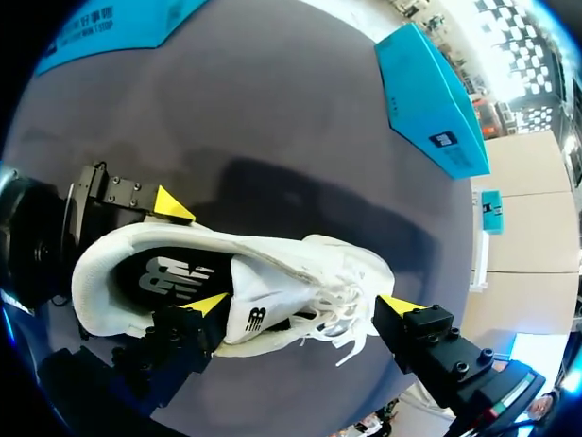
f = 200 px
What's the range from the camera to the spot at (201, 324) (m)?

about 0.072 meters

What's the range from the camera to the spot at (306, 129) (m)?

about 0.230 meters

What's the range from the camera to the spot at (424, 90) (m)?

about 0.234 meters

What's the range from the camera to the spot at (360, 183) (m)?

about 0.264 meters

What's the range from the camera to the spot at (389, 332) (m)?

about 0.081 meters

